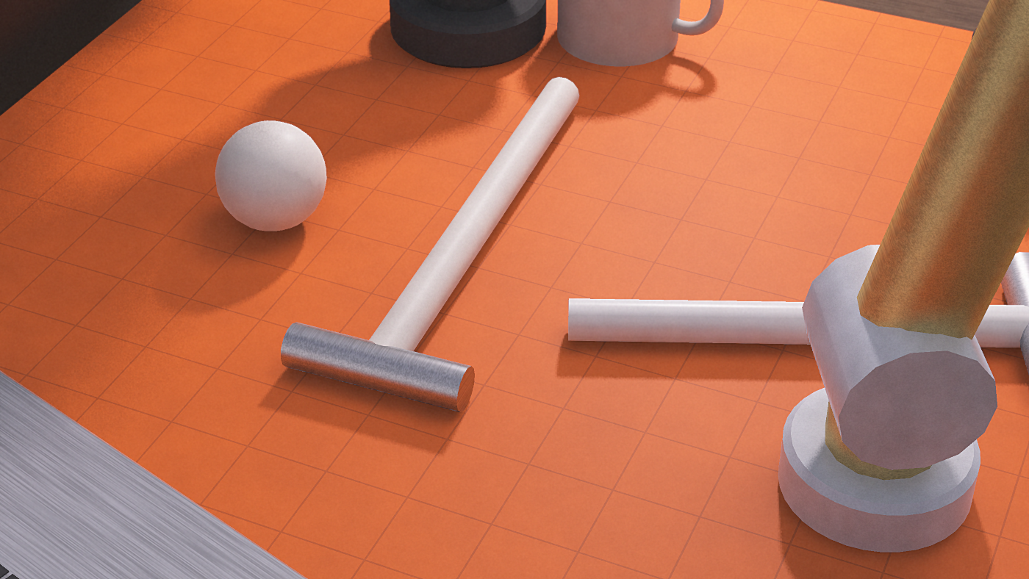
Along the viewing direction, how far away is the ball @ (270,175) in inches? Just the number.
43.1
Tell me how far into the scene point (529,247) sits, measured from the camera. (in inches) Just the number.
44.4
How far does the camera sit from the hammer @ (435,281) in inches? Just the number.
41.9
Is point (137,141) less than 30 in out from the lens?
No.
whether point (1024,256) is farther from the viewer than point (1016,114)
Yes.
